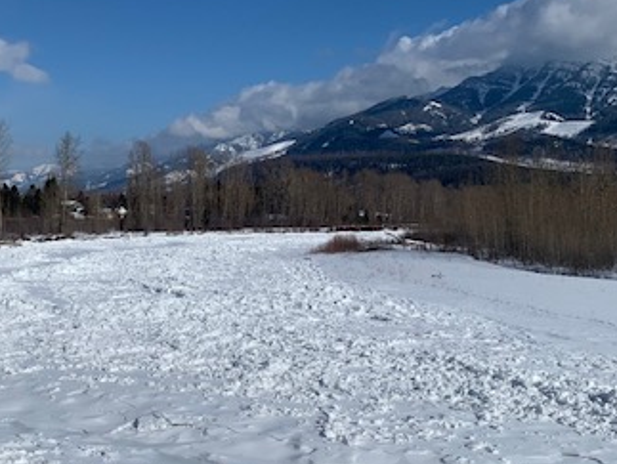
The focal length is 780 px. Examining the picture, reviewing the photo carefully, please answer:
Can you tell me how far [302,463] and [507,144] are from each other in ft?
211

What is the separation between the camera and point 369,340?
60.0 feet

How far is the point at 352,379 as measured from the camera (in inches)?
561

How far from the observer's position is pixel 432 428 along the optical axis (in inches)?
440

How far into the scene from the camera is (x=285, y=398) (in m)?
12.8

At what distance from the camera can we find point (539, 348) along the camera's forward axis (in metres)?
17.9

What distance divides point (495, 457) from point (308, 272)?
31.6 m

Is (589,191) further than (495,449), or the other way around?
(589,191)

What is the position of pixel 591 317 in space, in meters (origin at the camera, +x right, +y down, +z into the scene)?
(8.35, 2.65, 24.57)

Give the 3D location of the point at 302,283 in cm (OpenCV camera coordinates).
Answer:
(-31, 227, 3397)

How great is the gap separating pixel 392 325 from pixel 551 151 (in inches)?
2549

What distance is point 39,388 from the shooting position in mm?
13072

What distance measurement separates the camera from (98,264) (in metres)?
44.4

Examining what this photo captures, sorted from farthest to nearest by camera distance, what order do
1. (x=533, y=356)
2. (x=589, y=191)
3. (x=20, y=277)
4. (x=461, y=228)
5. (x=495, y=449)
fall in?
(x=461, y=228), (x=589, y=191), (x=20, y=277), (x=533, y=356), (x=495, y=449)

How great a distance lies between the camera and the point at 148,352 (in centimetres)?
1634

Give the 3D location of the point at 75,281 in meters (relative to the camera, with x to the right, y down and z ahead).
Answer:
(-10.38, 2.18, 33.49)

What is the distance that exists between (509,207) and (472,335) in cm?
4025

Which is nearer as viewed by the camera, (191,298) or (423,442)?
(423,442)

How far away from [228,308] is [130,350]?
7.57 meters

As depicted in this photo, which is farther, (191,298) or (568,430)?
(191,298)

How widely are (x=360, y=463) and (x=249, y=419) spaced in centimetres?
242

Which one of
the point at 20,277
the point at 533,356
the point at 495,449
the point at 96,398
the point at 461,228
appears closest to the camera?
the point at 495,449

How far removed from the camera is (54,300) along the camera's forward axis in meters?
25.8
